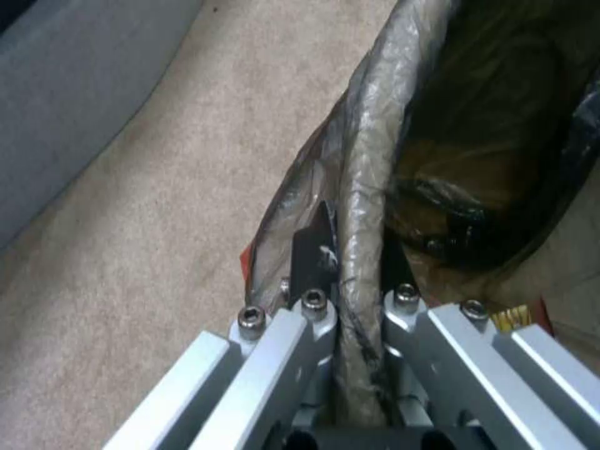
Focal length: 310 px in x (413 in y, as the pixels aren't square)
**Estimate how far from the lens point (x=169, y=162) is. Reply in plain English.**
20.9 in or so.

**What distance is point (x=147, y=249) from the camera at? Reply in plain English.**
18.3 in.

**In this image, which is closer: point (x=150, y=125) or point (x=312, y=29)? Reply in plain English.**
The nearer one is point (x=150, y=125).

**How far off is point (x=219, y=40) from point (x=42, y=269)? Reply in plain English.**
Estimated: 18.4 in.

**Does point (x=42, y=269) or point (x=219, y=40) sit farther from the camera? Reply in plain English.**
Farther: point (x=219, y=40)

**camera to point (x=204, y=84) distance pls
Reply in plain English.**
Maybe 24.1 in.

